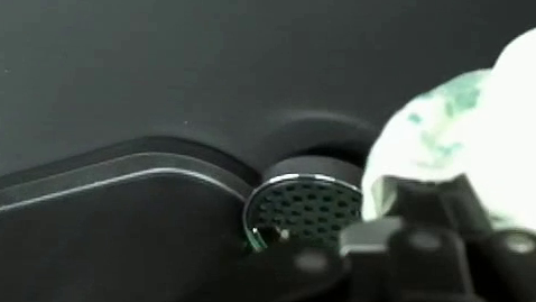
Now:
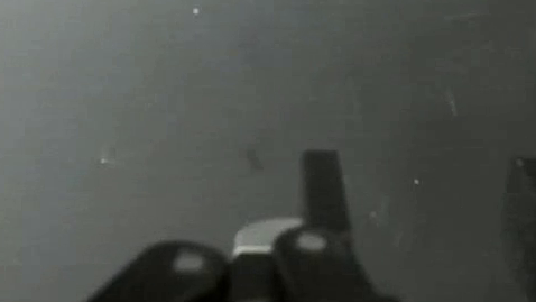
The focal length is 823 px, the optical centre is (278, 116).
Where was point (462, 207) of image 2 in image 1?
out of view
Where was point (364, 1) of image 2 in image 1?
out of view
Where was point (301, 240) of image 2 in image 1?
on the gripper
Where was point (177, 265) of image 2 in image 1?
on the gripper
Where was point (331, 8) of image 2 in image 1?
out of view
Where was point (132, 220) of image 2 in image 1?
out of view
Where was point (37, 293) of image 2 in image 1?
out of view
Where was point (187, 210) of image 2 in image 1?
out of view
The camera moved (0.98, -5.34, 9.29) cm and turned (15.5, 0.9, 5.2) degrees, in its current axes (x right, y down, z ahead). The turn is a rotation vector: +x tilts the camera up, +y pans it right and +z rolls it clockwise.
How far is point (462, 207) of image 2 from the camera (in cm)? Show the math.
Same point in image 1: out of view, so can't triangulate
Depth ≈ 26.3 cm
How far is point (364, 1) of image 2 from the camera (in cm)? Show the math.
Same point in image 1: out of view, so can't triangulate
Depth ≈ 24.0 cm
